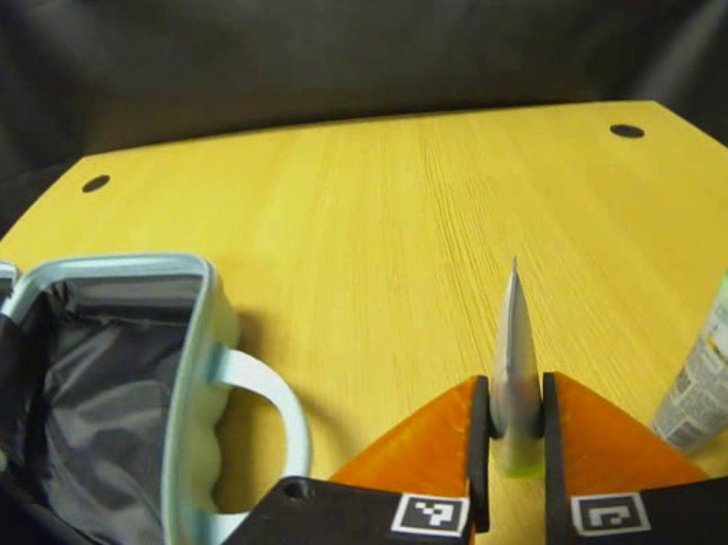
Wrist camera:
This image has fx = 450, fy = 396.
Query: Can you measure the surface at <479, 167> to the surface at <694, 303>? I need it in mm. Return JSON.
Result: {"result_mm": 300}
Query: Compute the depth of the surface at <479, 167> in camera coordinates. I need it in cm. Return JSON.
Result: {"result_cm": 48.4}
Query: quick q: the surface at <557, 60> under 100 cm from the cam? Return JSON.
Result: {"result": true}
